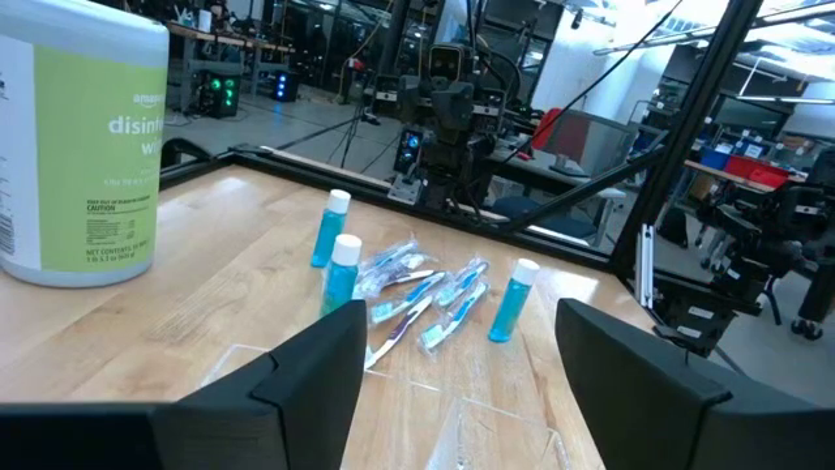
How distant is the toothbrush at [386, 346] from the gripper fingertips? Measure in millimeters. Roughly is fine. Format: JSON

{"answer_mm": 294}

